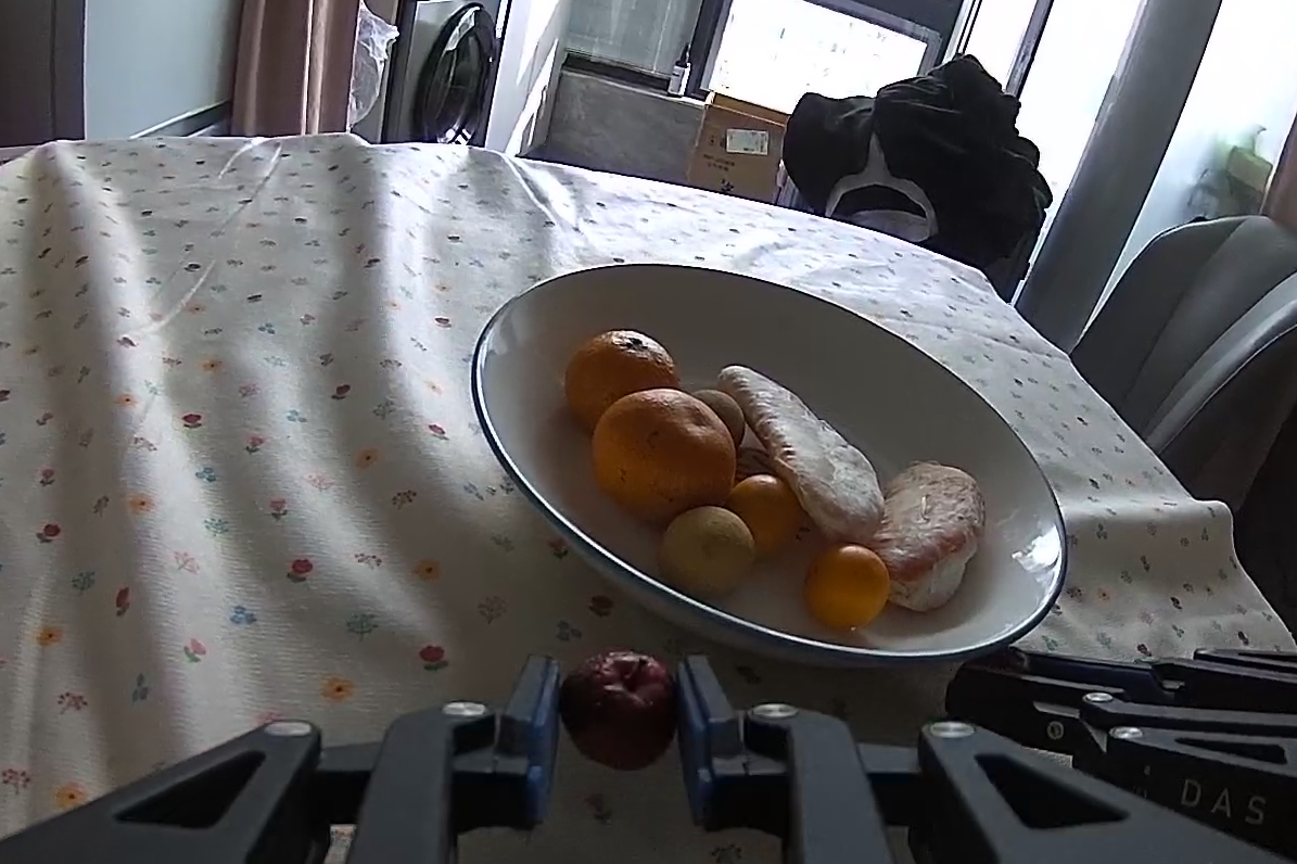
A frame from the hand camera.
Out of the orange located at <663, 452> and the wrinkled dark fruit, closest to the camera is the wrinkled dark fruit.
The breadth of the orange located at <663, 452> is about 4.2 centimeters.
